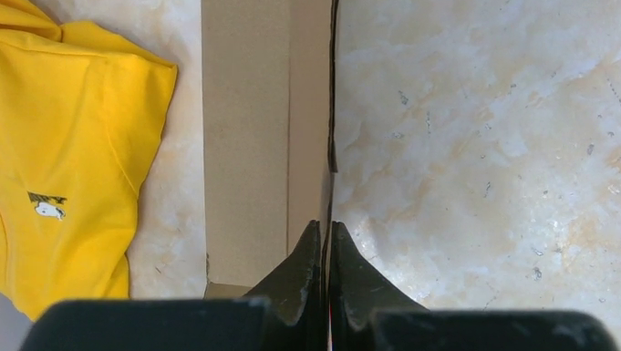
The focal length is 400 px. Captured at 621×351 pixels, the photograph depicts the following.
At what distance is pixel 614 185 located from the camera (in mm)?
222

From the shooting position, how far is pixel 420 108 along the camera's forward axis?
26.1 cm

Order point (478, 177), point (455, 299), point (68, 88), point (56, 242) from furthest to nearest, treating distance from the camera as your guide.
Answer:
1. point (56, 242)
2. point (68, 88)
3. point (455, 299)
4. point (478, 177)

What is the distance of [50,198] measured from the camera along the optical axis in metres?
0.360

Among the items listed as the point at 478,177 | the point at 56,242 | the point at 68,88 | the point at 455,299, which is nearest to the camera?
the point at 478,177

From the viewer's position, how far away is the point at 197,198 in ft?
1.168

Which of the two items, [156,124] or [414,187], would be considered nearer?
[414,187]

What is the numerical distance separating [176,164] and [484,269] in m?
0.268

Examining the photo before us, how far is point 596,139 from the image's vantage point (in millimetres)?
221

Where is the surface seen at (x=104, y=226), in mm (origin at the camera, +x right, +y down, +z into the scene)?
(-189, 47, 368)

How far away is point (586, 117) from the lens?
0.728 feet

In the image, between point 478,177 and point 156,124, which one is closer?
point 478,177

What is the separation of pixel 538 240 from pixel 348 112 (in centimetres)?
15.2

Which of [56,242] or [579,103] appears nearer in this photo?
[579,103]

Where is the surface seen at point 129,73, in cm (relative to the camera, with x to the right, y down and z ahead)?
(-13.7, -7.8, 30.6)

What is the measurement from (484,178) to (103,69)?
0.959 ft

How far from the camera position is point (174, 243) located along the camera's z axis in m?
0.379

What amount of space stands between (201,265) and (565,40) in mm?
332

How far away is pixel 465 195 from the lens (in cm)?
25.9

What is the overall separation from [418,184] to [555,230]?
0.295 ft

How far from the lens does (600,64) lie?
215mm

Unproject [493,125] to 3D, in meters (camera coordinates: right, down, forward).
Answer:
(0.116, -0.032, 0.244)

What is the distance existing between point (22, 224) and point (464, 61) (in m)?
0.451
